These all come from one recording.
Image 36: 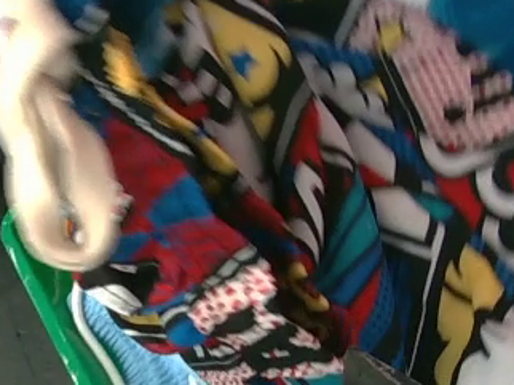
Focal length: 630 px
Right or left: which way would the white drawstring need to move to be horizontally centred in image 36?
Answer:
right
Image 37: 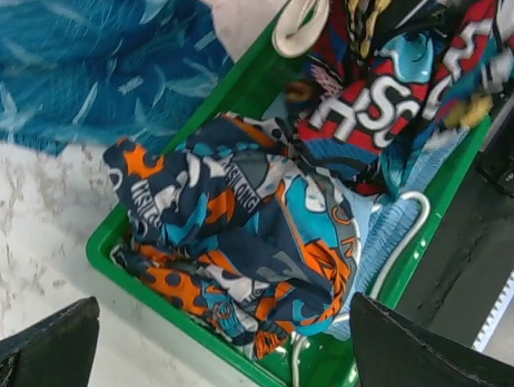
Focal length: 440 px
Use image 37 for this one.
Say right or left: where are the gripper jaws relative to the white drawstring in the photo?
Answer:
left
